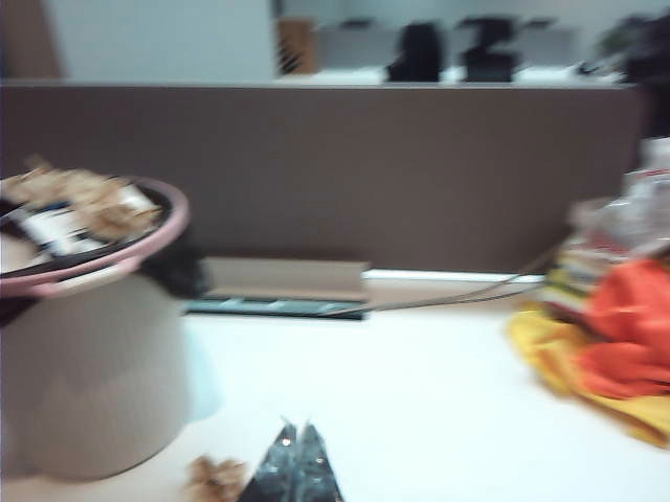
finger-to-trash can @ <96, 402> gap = 42.7cm
